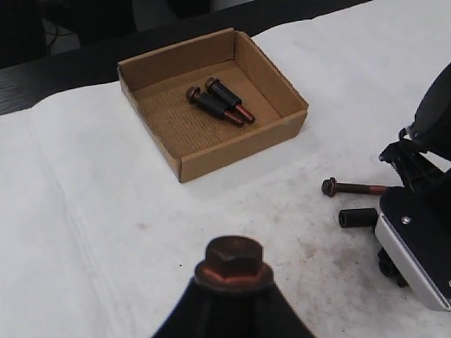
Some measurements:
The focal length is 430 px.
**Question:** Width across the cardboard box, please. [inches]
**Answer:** 6.4

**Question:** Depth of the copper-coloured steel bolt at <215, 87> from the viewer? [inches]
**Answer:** 19.2

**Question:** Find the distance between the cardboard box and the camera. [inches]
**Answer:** 19.6

